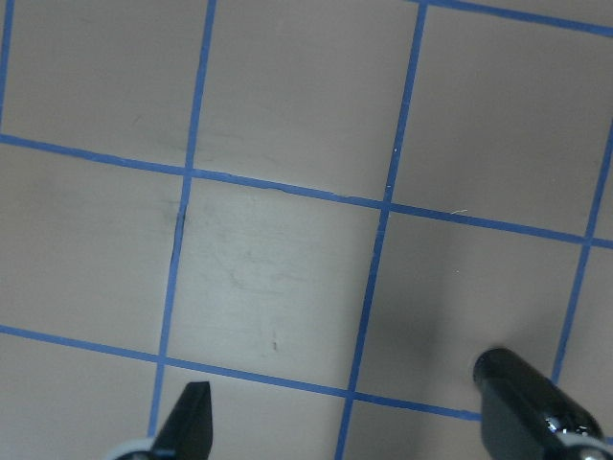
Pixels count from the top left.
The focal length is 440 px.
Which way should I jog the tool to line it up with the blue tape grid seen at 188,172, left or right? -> left
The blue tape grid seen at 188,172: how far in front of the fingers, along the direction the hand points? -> approx. 39.6 centimeters
